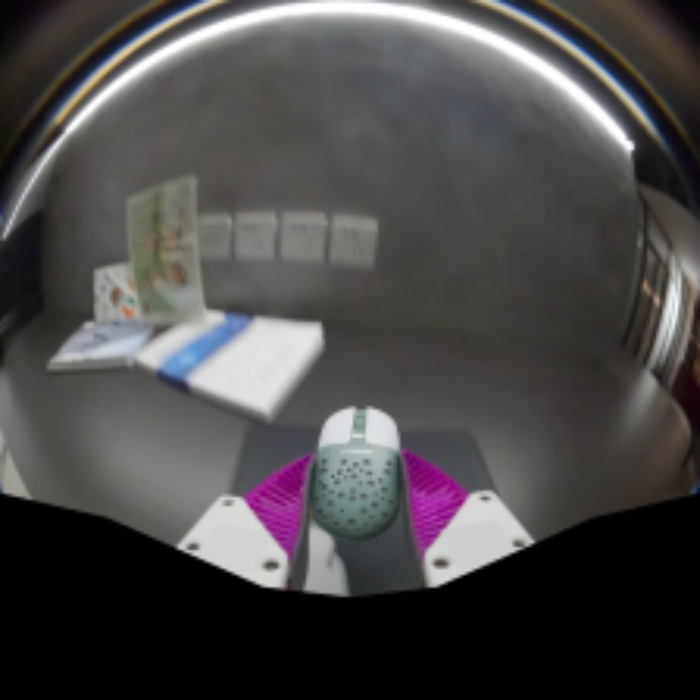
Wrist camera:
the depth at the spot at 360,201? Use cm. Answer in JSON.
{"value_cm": 47.8}
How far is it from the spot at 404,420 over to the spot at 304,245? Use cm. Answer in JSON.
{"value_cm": 38.1}
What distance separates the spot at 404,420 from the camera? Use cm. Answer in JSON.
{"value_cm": 37.2}
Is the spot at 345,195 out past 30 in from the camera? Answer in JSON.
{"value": false}
